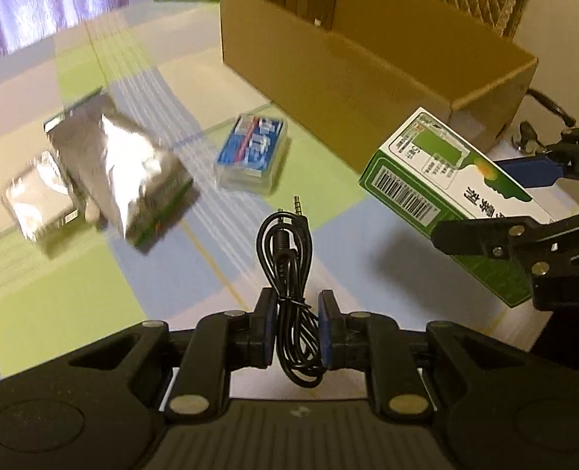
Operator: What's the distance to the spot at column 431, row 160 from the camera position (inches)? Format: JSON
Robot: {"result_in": 7.4}
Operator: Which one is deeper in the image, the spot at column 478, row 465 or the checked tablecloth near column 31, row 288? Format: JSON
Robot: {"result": "checked tablecloth near column 31, row 288"}
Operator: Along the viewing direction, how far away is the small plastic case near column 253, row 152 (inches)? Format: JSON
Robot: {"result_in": 12.6}
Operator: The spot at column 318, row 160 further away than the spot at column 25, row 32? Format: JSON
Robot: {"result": false}
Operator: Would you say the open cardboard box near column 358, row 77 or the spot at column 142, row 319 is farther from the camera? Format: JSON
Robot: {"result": "open cardboard box near column 358, row 77"}
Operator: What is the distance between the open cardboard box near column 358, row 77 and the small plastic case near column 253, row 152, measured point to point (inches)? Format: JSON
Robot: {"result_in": 4.5}
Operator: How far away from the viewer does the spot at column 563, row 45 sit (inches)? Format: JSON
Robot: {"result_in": 23.5}
